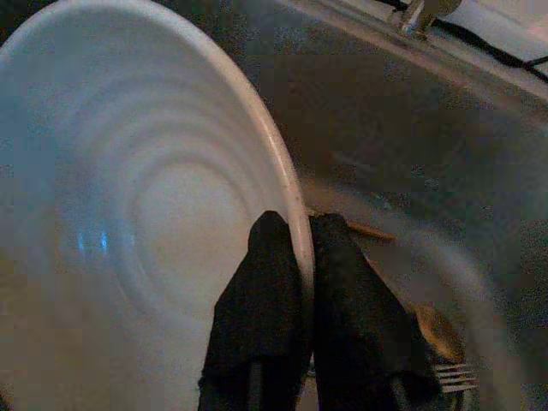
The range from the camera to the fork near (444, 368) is 33.6 centimetres.
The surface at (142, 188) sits 14.2 centimetres from the camera.
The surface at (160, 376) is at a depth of 14.0 centimetres.
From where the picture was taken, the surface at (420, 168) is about 35.4 centimetres away.
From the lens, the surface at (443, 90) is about 30.2 centimetres away.
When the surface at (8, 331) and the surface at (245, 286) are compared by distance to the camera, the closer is the surface at (245, 286).
